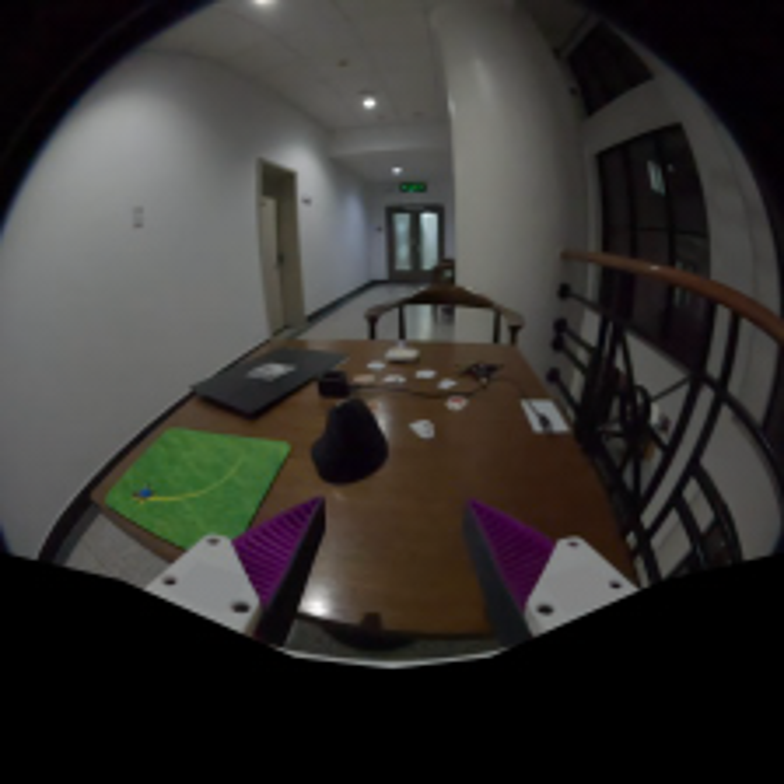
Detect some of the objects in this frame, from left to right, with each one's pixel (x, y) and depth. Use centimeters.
- green mat: [187, 488]; 31.5 cm
- black laptop: [253, 386]; 56.1 cm
- small black box: [334, 383]; 53.1 cm
- black hat: [351, 446]; 35.5 cm
- wooden chair: [453, 295]; 134.8 cm
- white card: [554, 418]; 45.1 cm

